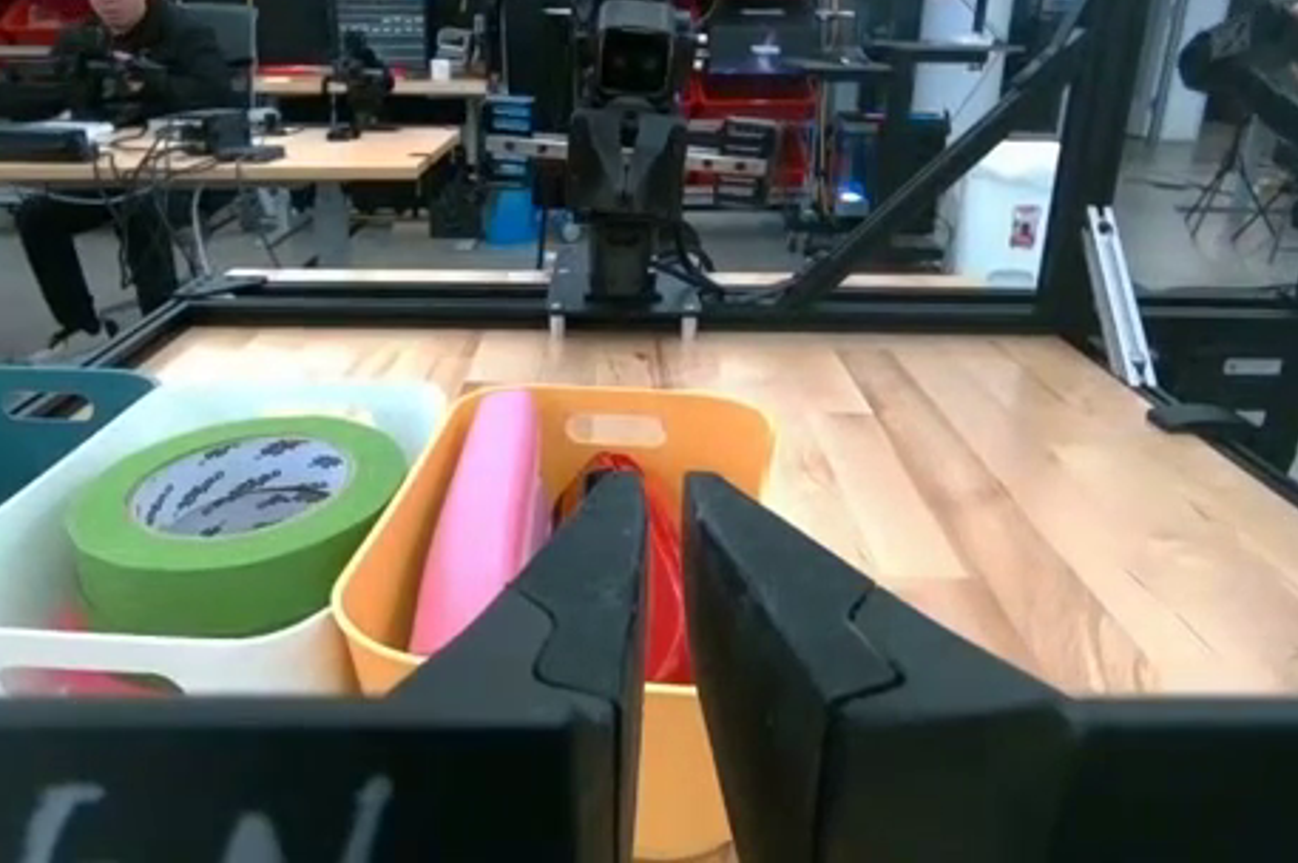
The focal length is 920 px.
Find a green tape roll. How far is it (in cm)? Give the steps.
Location: (220, 523)
Opposite edges: (77, 562), (387, 500)
Apparent size = √((387 - 77)² + (562 - 500)²) = 316 px
True size ≈ 10.3 cm
Depth = focal length × true size / apparent size = 920 × 10.3 / 316 = 30.0 cm
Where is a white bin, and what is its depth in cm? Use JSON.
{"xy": [18, 554], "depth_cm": 32.2}
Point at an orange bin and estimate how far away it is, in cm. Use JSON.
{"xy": [685, 432], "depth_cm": 43.9}
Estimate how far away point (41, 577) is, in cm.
33.1
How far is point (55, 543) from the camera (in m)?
0.341
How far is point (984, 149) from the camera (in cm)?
73.3
